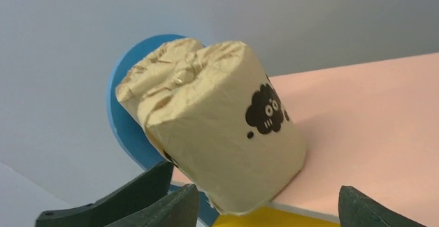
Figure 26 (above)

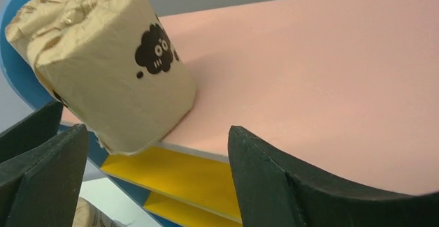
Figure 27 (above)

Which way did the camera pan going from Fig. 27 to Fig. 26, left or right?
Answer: left
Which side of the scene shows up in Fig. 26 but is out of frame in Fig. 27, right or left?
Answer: left
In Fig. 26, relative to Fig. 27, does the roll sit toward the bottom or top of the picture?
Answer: bottom
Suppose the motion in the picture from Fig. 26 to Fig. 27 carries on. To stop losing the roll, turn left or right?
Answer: left
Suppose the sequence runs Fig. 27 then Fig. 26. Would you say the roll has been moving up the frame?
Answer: no
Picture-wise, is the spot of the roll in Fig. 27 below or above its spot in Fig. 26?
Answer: above
